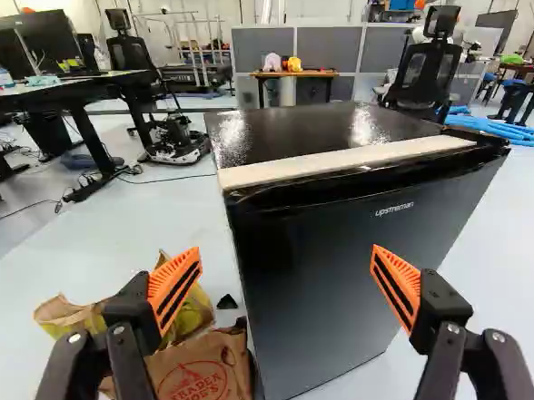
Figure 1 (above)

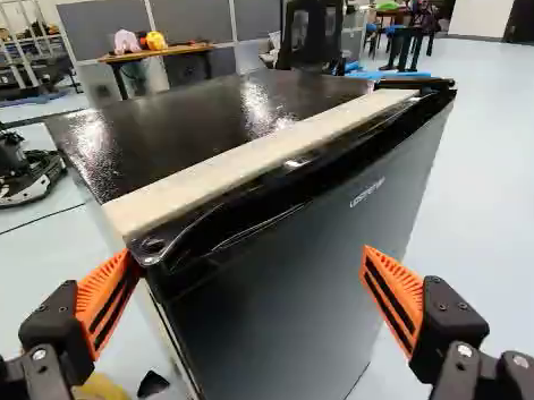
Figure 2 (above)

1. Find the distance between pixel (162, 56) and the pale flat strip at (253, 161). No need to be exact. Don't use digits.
Two hundred ninety-five centimetres
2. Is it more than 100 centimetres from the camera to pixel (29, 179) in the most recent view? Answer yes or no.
Yes
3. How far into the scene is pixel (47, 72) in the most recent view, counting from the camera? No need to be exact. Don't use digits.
Three hundred eighty-two centimetres
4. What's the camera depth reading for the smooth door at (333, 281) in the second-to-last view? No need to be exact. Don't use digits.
Thirty-five centimetres
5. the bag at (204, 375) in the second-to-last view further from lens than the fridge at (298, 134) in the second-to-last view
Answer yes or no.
Yes
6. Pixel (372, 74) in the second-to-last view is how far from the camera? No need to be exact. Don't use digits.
Two hundred eighty-one centimetres
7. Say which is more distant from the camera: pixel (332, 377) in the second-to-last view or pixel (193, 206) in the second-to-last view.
Pixel (193, 206) in the second-to-last view
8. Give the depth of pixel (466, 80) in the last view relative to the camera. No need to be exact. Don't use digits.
Three hundred forty-two centimetres
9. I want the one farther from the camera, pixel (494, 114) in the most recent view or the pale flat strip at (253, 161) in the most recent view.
Pixel (494, 114) in the most recent view
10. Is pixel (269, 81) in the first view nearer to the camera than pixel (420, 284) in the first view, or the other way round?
Pixel (420, 284) in the first view
